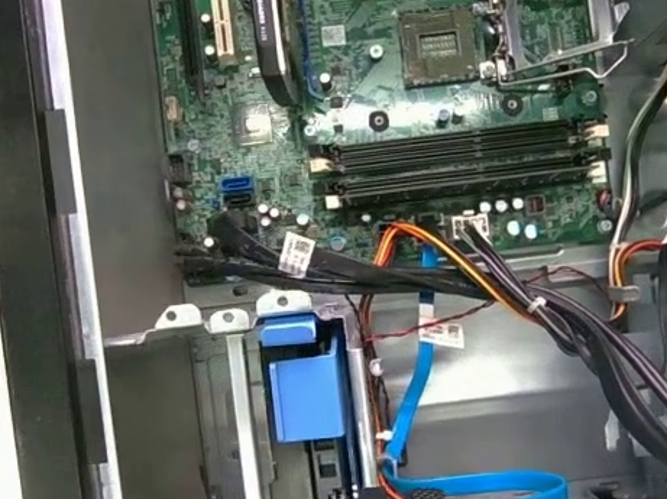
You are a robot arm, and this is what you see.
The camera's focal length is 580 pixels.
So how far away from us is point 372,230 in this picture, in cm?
Roughly 32.1 cm from the viewpoint.
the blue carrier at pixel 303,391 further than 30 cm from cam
No
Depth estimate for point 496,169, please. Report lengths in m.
0.312 m from the camera.
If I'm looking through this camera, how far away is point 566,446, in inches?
I'd say 12.8 in.
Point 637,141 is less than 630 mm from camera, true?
Yes
